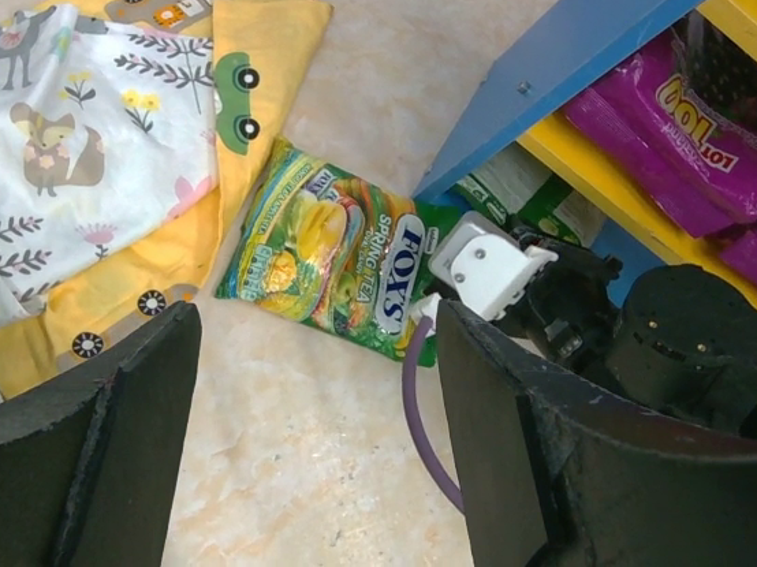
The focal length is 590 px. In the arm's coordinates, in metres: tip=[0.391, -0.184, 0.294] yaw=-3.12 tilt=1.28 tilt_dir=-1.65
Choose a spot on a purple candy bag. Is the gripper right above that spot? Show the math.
Purple candy bag: pixel (590, 115)
Going straight down, the gripper lands at: (182, 421)
Offset right in the picture ~ 0.207 m
Offset up in the picture ~ 0.167 m
Picture right, in the arm's axes = (cos(yaw), sin(yaw)) = (cos(-3.12), sin(-3.12)) = (-1.000, -0.022)
Picture up, in the arm's axes = (-sin(yaw), cos(yaw)) = (0.022, -1.000)
Move = offset right * picture right + offset up * picture up = 0.207 * (-1.000, -0.022) + 0.167 * (0.022, -1.000) = (-0.203, -0.172) m
New position = tip + move = (0.391, -0.184) + (-0.203, -0.172) = (0.188, -0.356) m
Distance to move = sqrt((-0.203)**2 + (-0.172)**2) = 0.266 m
Lined up (within 0.02 m)? 0.266 >= 0.02, so no
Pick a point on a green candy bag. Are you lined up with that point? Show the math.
Green candy bag: pixel (329, 260)
Going straight down, the gripper lands at: (182, 421)
Offset right in the picture ~ 0.092 m
Offset up in the picture ~ 0.113 m
Picture right, in the arm's axes = (cos(yaw), sin(yaw)) = (cos(-3.12), sin(-3.12)) = (-1.000, -0.022)
Picture up, in the arm's axes = (-sin(yaw), cos(yaw)) = (0.022, -1.000)
Move = offset right * picture right + offset up * picture up = 0.092 * (-1.000, -0.022) + 0.113 * (0.022, -1.000) = (-0.090, -0.115) m
New position = tip + move = (0.391, -0.184) + (-0.090, -0.115) = (0.301, -0.299) m
Distance to move = sqrt((-0.090)**2 + (-0.115)**2) = 0.146 m
Lined up (within 0.02 m)? 0.146 >= 0.02, so no
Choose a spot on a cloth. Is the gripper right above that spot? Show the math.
Cloth: pixel (63, 99)
Going straight down, the gripper lands at: (182, 421)
Offset right in the picture ~ -0.104 m
Offset up in the picture ~ 0.206 m
Picture right, in the arm's axes = (cos(yaw), sin(yaw)) = (cos(-3.12), sin(-3.12)) = (-1.000, -0.022)
Picture up, in the arm's axes = (-sin(yaw), cos(yaw)) = (0.022, -1.000)
Move = offset right * picture right + offset up * picture up = -0.104 * (-1.000, -0.022) + 0.206 * (0.022, -1.000) = (0.109, -0.204) m
New position = tip + move = (0.391, -0.184) + (0.109, -0.204) = (0.500, -0.388) m
Distance to move = sqrt(0.109**2 + (-0.204)**2) = 0.231 m
Lined up (within 0.02 m)? 0.231 >= 0.02, so no
